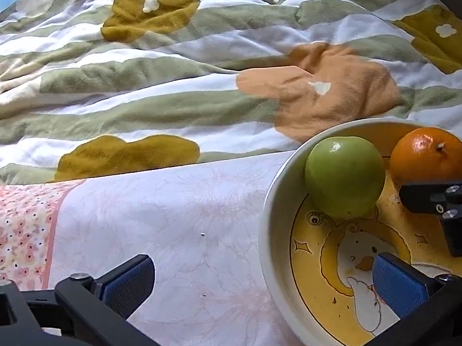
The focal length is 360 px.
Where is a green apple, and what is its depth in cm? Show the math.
Position in the image: (344, 167)
Edge pixels: (345, 136), (345, 219)
Size in the image = 219 − 136 = 83 px
True size ≈ 5.4 cm
Distance from the camera = focal length × true size / size in the image = 360 × 5.4 / 83 = 23.4 cm
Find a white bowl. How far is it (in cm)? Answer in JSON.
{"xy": [285, 195], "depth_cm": 23.8}
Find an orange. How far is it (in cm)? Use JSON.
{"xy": [429, 154], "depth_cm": 22.2}
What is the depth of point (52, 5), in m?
0.847
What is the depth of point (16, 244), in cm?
24.6
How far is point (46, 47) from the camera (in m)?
0.730
